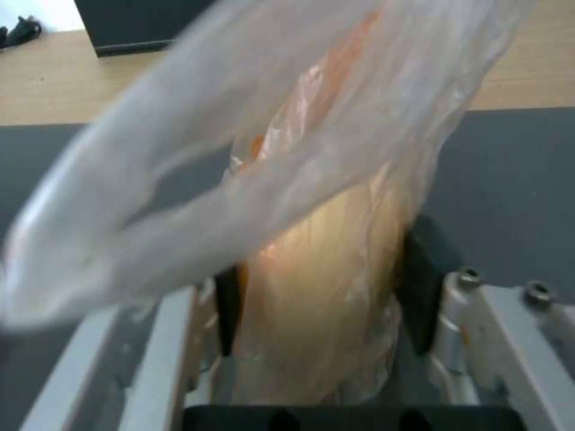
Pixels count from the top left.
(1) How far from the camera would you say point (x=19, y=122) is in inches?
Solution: Maybe 11.0 in.
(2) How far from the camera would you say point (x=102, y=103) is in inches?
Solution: Maybe 11.2 in.
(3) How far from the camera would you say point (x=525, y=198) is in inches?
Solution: Maybe 5.9 in.
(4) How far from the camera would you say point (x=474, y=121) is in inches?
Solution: Maybe 7.6 in.
